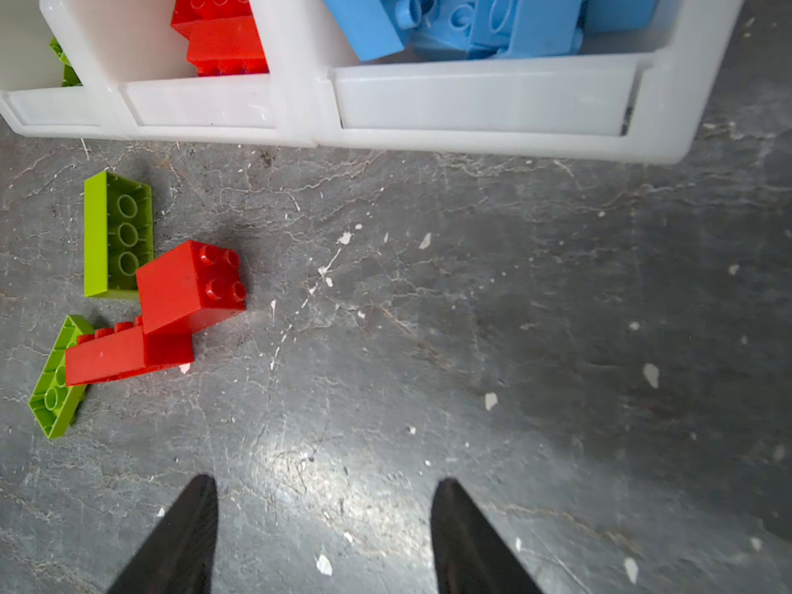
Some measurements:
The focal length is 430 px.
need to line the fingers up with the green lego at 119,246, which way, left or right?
Left
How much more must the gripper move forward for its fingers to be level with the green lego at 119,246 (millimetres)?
Roughly 152 mm
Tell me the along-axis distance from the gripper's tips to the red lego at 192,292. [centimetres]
Roughly 10.2 cm
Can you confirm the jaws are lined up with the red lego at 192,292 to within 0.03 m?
Nope
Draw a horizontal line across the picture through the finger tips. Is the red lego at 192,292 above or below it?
Above
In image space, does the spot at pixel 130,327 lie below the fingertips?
Nope
